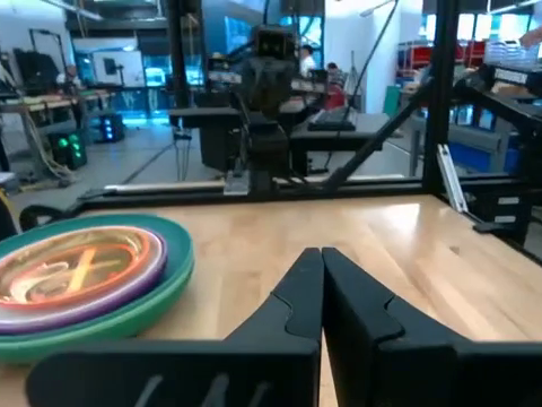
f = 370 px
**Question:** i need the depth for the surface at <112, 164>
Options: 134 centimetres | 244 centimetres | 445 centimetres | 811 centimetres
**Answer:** 445 centimetres

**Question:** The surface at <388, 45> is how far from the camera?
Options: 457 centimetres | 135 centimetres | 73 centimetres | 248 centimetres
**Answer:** 457 centimetres

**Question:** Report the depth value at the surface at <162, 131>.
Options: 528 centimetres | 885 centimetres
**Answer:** 528 centimetres

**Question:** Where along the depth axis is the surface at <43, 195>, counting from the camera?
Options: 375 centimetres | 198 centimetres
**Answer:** 375 centimetres

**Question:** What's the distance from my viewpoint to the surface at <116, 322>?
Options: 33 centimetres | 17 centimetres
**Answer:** 33 centimetres

